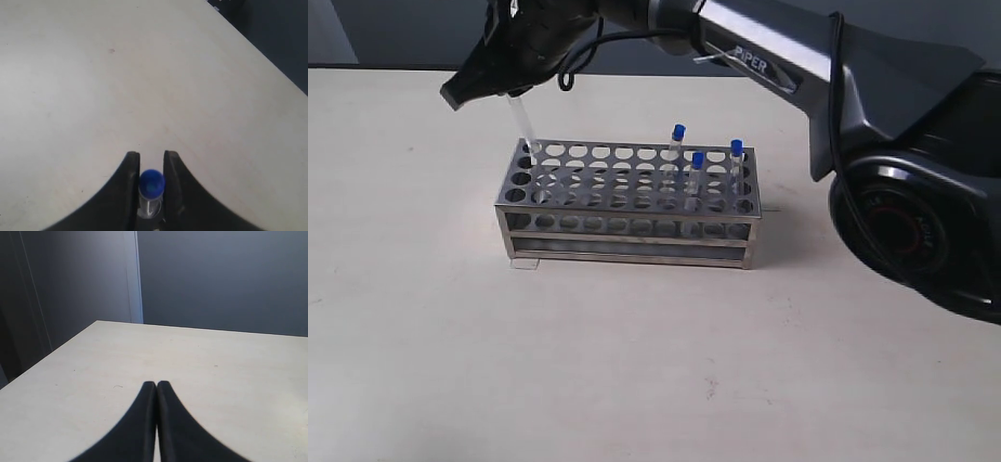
Report the depth value at the surface at (243, 146). Answer: 30.8 cm
For this photo, is the surface at (249, 36) or the surface at (79, 40) closer to the camera? Answer: the surface at (79, 40)
Work out how far the surface at (15, 56) is from the camera's viewpoint. Answer: 31.5 cm
